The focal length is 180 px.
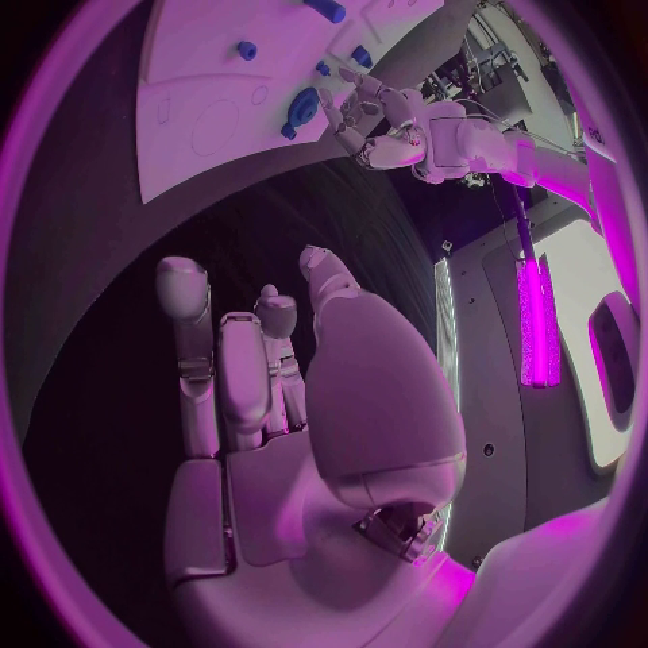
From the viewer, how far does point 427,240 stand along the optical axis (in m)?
2.606

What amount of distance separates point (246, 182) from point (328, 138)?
27.5cm

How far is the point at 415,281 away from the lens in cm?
179.9

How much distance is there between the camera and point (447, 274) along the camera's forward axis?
2483mm

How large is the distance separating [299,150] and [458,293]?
2.755 m

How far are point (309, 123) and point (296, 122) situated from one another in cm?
8.2

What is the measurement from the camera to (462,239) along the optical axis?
234.2 cm

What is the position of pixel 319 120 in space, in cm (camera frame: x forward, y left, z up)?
(28.3, -0.1, 33.1)

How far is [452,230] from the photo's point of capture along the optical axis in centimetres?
232.8

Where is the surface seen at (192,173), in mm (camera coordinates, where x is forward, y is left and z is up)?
(162, 156, 148)

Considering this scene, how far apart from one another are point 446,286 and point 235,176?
302.7 centimetres

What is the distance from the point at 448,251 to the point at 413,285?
1.625 m

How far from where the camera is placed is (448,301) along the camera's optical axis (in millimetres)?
2240

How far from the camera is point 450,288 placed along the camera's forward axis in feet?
7.622

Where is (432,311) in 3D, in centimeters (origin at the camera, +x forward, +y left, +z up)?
(221.1, -156.4, 12.8)

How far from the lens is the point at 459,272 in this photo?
2299mm

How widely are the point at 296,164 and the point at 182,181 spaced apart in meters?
0.326

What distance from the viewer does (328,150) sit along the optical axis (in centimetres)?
48.4
